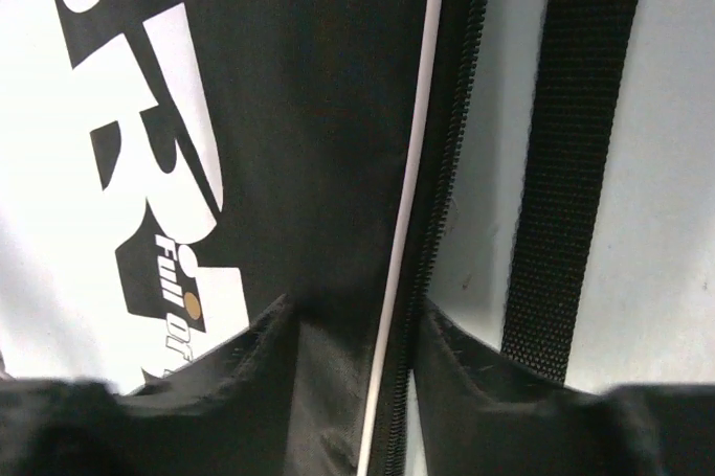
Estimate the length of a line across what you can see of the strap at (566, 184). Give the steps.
Real span ≈ 1.8 cm
Opposite edges: (526, 177), (600, 191)
Span in pixels = √((600 − 526)² + (191 − 177)²) = 75 px
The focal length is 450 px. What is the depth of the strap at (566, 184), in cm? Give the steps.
Depth = focal length × real span ÷ span in pixels = 450 × 1.8 ÷ 75 = 10.8 cm
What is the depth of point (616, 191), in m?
0.109
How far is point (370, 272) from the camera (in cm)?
13.1
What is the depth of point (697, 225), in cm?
10.1
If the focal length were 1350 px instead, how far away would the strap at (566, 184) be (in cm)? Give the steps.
Depth = focal length × real span ÷ span in pixels = 1350 × 1.8 ÷ 75 = 32.4 cm
